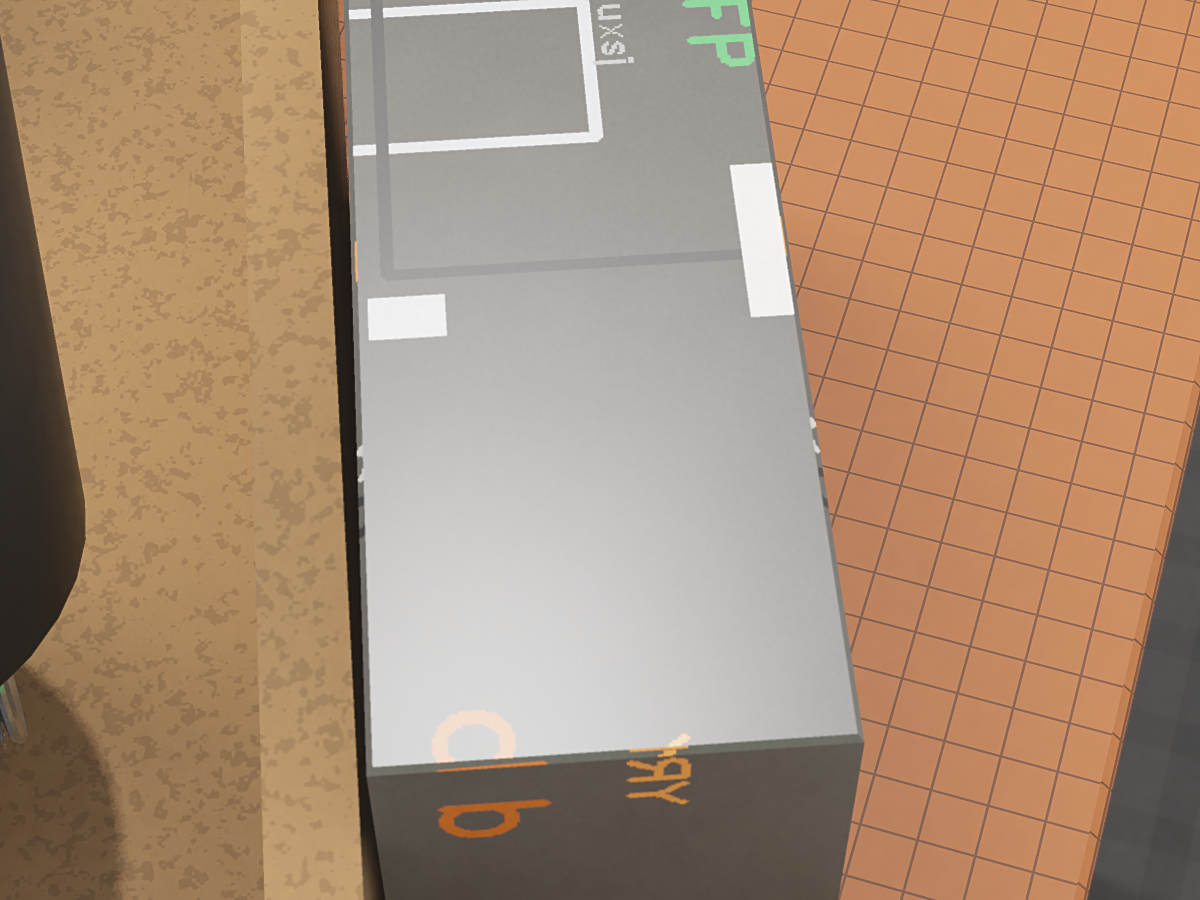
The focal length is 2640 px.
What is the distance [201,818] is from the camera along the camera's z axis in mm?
405

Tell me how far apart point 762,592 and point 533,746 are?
35 millimetres

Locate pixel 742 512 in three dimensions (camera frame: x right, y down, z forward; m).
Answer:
(0.018, 0.008, 0.331)

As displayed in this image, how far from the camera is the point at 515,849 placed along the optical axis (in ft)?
1.08

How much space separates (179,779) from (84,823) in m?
0.02

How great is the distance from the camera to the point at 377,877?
1.197ft

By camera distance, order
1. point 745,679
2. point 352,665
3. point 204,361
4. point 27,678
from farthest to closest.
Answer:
point 204,361
point 27,678
point 352,665
point 745,679

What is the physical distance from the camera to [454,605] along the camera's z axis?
323 mm

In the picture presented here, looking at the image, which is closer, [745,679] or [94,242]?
[745,679]

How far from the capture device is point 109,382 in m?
0.45

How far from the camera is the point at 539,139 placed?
1.204 feet

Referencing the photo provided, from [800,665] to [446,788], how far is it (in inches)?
1.77

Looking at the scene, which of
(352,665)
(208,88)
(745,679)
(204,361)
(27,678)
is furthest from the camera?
(208,88)

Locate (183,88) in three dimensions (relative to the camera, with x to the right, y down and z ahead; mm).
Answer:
(-78, -67, 492)

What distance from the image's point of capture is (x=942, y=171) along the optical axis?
0.49m

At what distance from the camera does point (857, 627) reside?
1.413ft

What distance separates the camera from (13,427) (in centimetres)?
33.3

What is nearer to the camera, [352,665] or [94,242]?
[352,665]

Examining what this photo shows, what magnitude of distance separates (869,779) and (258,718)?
96 mm

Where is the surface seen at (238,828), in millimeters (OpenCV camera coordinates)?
(-55, 58, 404)

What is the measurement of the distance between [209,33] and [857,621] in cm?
17.2

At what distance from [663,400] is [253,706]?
0.356 feet
